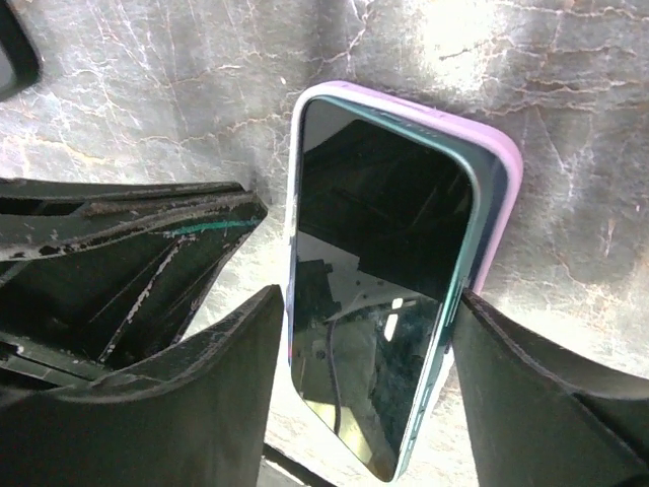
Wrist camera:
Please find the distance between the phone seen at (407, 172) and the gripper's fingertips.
~4.7 cm
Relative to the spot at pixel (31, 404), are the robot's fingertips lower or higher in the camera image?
higher
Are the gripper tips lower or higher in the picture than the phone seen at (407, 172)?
lower
